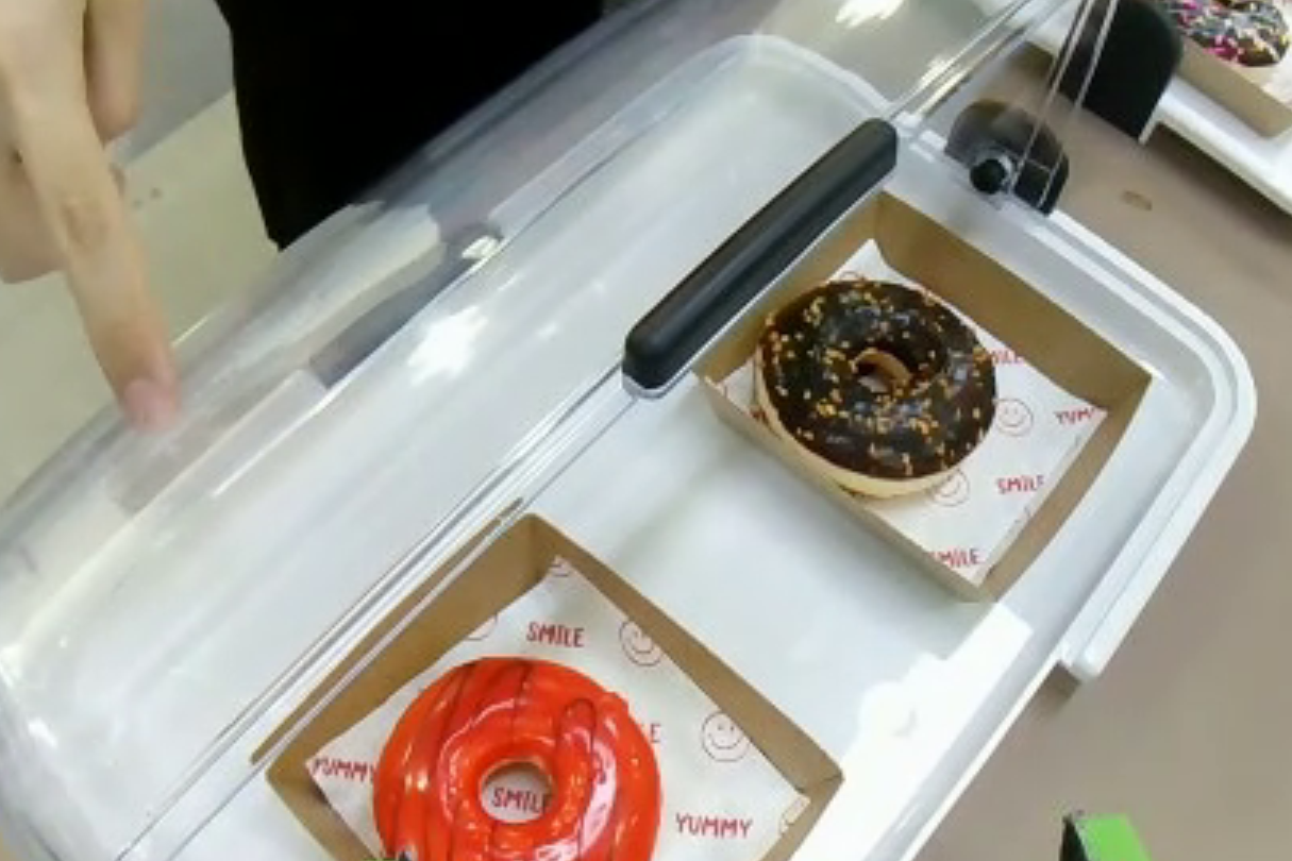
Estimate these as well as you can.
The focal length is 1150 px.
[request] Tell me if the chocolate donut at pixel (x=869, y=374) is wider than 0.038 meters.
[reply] Yep
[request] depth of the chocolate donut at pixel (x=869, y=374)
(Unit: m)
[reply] 0.437 meters or so.
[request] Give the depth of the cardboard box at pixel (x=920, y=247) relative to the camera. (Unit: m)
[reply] 0.483 meters.
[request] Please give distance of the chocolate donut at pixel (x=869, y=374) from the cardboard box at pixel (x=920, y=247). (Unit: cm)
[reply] roughly 8.2 centimeters
